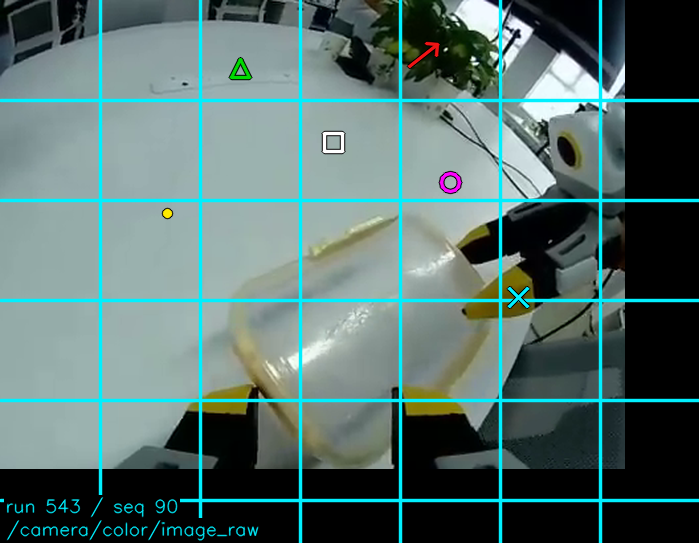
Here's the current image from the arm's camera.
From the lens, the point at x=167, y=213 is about 223 millimeters away.
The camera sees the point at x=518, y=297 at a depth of 134 millimeters.
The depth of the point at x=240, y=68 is 467 millimeters.
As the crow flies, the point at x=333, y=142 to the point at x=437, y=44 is 450 millimeters.
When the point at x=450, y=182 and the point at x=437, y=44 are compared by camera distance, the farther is the point at x=437, y=44.
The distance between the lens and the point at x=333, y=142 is 381 millimeters.
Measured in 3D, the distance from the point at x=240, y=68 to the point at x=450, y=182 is 449 millimeters.
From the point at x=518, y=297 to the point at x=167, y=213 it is 274 millimeters.
